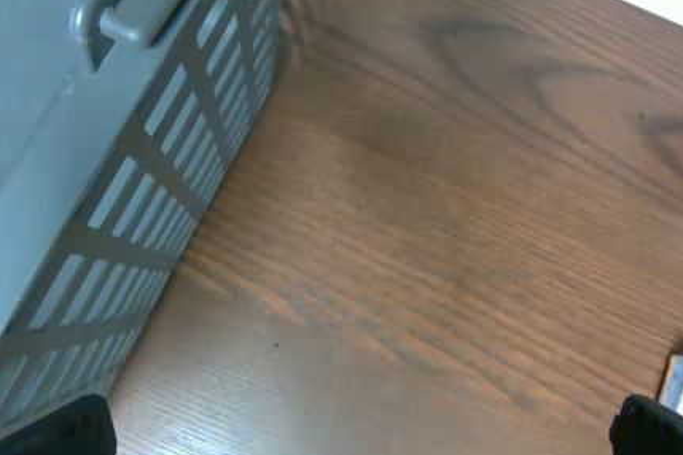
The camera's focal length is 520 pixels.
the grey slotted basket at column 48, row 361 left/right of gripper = Left.
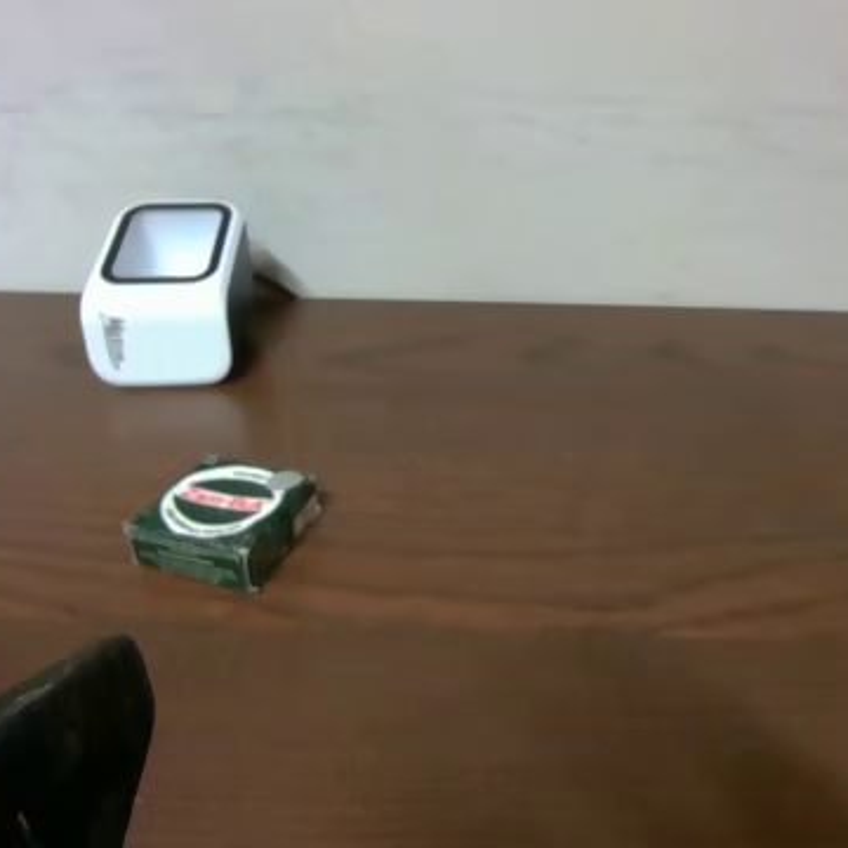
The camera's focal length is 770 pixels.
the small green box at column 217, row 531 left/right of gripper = Left.
